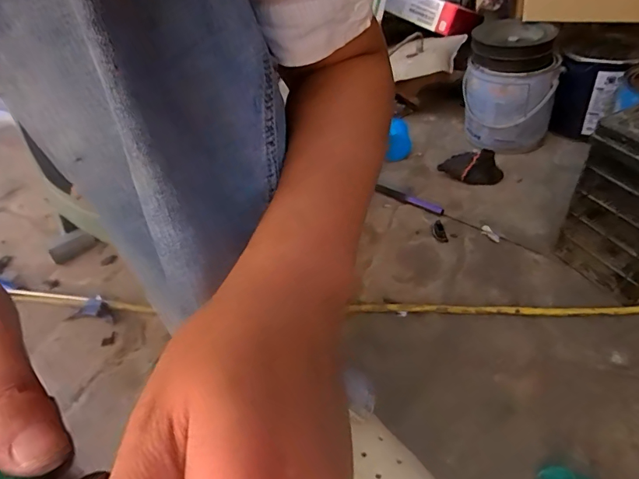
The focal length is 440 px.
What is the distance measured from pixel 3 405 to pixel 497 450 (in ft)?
1.354

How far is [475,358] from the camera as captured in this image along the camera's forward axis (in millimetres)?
507

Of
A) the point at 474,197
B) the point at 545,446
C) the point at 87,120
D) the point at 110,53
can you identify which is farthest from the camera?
the point at 474,197

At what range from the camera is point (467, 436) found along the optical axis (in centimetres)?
44.1

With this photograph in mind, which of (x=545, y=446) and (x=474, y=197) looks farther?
(x=474, y=197)

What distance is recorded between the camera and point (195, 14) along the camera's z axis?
187 millimetres

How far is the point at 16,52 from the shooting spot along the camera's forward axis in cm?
19.3

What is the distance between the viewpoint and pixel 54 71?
0.635 feet

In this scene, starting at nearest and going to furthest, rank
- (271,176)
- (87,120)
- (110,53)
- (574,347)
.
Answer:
1. (110,53)
2. (87,120)
3. (271,176)
4. (574,347)

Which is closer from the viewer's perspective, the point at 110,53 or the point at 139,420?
the point at 139,420

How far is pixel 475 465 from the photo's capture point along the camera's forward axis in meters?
0.419

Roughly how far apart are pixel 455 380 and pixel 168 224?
16.00 inches

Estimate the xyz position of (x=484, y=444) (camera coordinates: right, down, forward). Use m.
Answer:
(0.163, 0.199, 0.432)

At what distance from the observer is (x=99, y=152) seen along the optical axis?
0.705ft

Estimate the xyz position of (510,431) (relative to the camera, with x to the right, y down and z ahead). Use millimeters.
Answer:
(193, 191, 438)

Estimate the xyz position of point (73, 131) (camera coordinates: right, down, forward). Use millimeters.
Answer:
(-114, -52, 210)

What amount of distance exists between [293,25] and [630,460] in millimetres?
472

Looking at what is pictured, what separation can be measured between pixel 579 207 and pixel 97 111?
51.3 centimetres

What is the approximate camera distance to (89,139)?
0.211m

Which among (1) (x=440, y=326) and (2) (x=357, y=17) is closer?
(2) (x=357, y=17)

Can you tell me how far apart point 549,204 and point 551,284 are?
176 mm

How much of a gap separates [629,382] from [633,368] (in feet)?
0.061

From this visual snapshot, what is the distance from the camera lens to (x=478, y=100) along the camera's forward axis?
74.7cm
